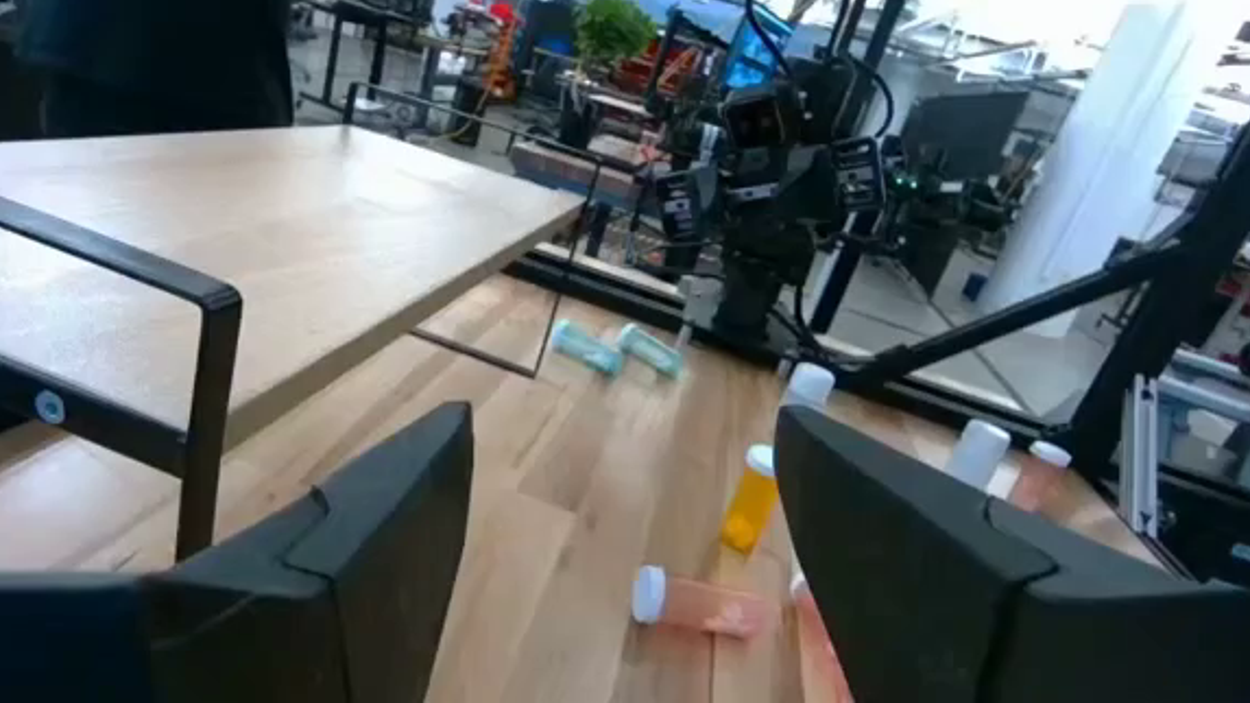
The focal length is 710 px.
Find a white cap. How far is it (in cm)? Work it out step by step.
Location: (648, 586)
Edges: (647, 566), (647, 623)
Span in the image = 623 - 566 = 57 px
Real span ≈ 2.6 cm
Depth = focal length * real span / span in the image = 710 * 2.6 / 57 = 32.4 cm
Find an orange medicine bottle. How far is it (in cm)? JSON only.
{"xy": [755, 492], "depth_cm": 41.5}
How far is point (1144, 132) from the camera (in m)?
3.721
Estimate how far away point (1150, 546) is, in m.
0.582
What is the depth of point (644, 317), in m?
0.767
